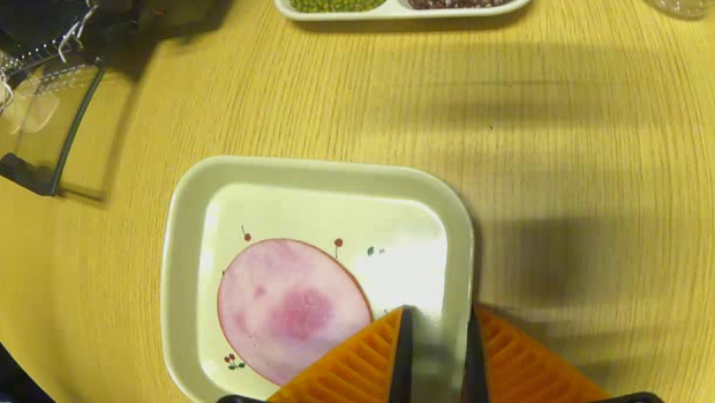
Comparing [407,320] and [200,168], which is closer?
[407,320]

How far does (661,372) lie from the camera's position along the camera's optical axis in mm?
103

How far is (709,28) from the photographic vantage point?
11.3 centimetres

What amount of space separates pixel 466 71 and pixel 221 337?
0.638 feet

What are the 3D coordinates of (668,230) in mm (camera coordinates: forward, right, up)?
(114, 129, -19)

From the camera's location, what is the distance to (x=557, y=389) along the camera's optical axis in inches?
3.09

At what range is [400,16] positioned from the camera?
0.510 ft

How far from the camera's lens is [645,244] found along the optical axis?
0.117 meters

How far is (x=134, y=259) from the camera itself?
0.203 m

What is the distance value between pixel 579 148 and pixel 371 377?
129 millimetres

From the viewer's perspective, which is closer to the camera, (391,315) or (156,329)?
(391,315)

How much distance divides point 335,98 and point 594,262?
0.478 feet

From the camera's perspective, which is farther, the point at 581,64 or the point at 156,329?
the point at 156,329

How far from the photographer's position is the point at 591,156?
0.430 ft

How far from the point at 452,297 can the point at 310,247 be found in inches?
2.55

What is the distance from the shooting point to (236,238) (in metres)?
0.176

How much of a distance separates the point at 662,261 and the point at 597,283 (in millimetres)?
33

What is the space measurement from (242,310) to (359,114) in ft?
0.395

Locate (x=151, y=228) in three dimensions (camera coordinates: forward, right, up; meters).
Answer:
(0.201, -0.128, -0.022)

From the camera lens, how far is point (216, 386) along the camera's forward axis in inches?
6.62

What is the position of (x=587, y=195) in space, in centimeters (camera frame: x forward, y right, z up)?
(13.0, 9.3, 0.1)
